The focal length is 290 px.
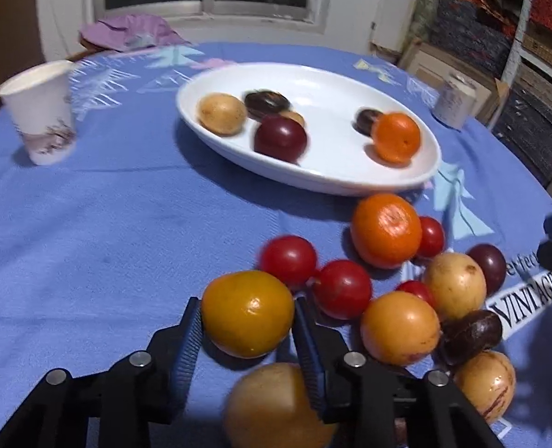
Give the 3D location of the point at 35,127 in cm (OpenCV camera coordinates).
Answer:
(-19.6, -8.5, 16.4)

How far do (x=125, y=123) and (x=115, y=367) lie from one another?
261 millimetres

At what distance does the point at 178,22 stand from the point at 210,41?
18.4 cm

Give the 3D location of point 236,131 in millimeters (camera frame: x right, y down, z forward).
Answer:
(-33, -79, 234)

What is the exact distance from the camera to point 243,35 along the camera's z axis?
1.151m

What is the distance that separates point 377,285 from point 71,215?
0.208 m

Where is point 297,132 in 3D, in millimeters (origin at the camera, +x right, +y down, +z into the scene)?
(16, -63, 189)

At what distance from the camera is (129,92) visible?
0.309m

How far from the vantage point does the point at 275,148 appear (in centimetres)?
18.6

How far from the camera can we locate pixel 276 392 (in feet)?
0.294

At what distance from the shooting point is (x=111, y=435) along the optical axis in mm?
42

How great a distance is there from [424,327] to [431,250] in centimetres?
7.6

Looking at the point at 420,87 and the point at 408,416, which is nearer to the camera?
the point at 408,416

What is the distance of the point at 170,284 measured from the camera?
143mm

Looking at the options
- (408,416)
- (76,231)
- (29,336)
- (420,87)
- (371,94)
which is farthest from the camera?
(420,87)

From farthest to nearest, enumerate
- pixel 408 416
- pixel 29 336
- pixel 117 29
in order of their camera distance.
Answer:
pixel 117 29
pixel 29 336
pixel 408 416

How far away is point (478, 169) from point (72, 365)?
17.97 inches

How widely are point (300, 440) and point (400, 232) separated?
0.392 feet

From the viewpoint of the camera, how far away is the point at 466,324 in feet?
0.402

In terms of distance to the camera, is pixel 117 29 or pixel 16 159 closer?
pixel 16 159

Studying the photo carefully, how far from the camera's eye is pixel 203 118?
218 millimetres

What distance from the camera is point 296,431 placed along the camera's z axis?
80mm
